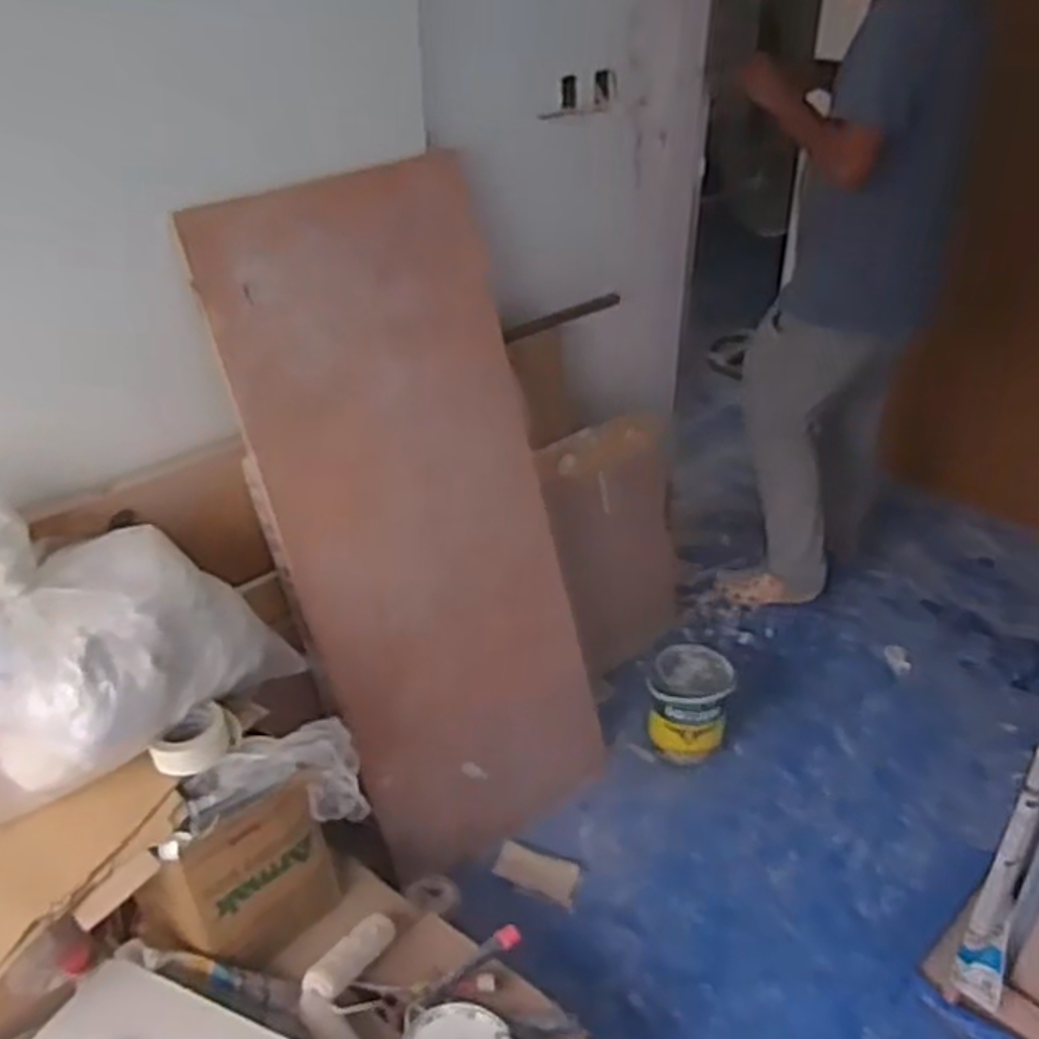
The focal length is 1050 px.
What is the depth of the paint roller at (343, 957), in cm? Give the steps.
Edges: (306, 996), (393, 918)
Physical span ≈ 17.4 cm
Apparent span = sqrt((393 - 306)^2 + (996 - 918)^2) = 117 px
Distance = focal length * physical span / apparent span = 1050 * 17.4 / 117 = 156.2 cm
